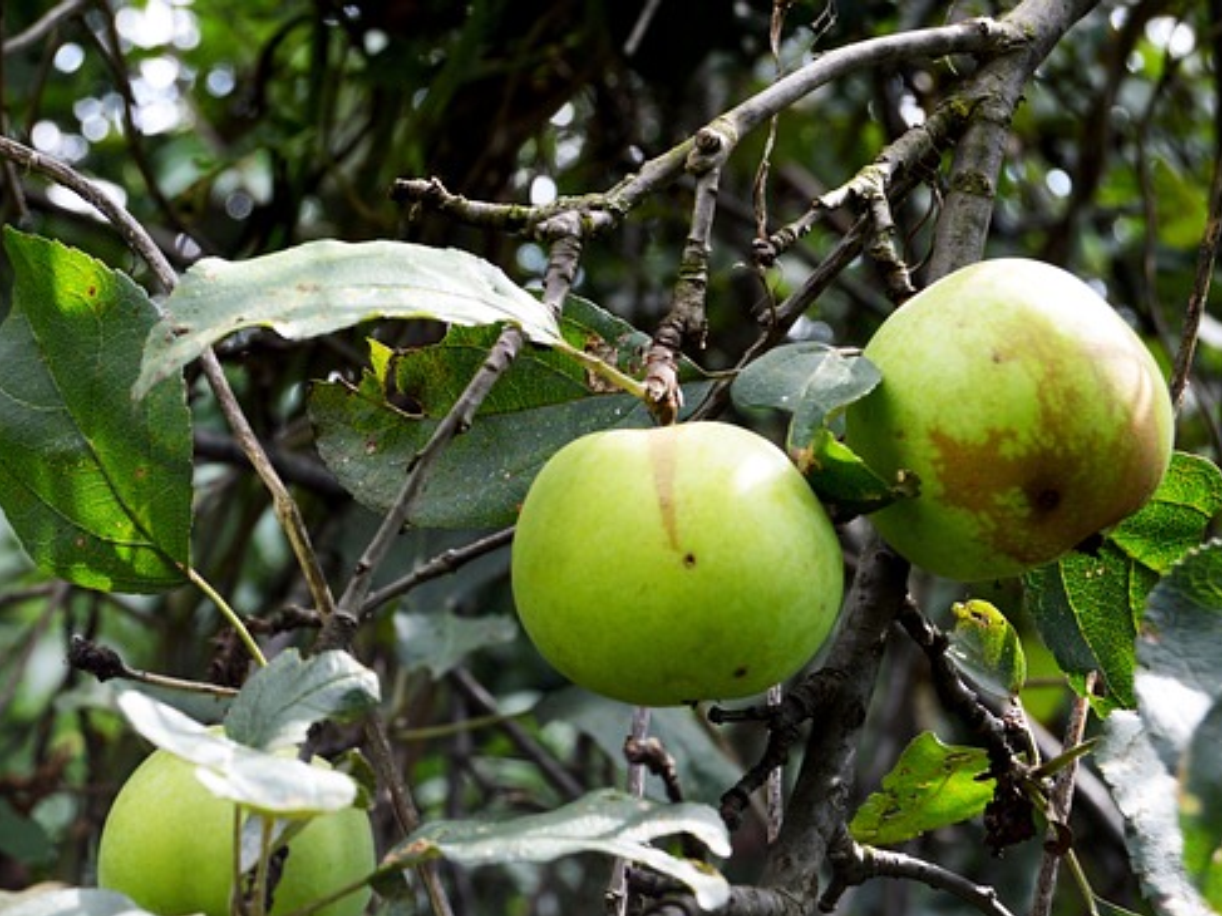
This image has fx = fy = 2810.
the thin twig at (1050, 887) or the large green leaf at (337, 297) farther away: the thin twig
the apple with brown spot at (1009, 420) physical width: 6.4 centimetres
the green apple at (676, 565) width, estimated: 6.2 centimetres
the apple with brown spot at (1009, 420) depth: 54.3 centimetres
